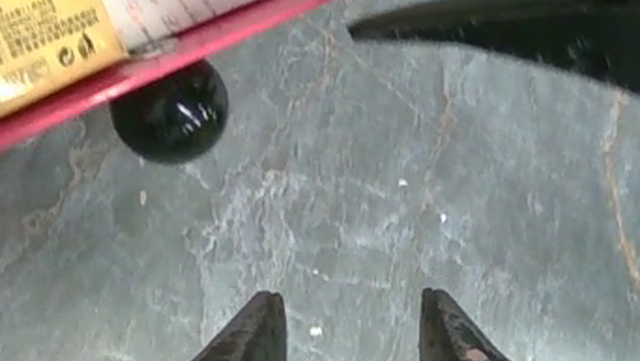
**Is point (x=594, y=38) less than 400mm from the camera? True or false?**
True

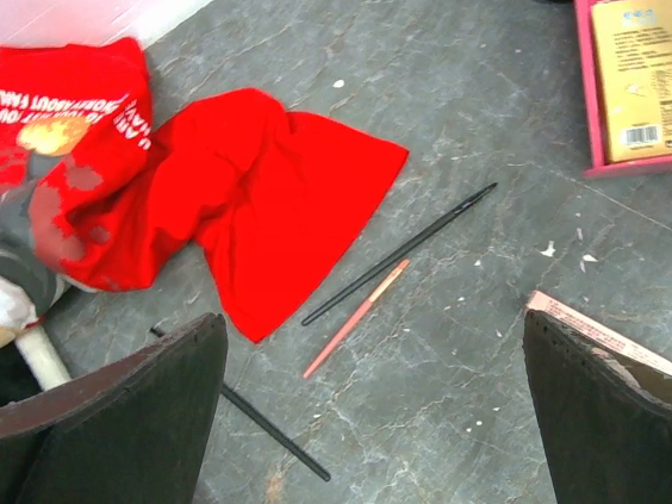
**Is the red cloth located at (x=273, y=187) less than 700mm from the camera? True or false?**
True

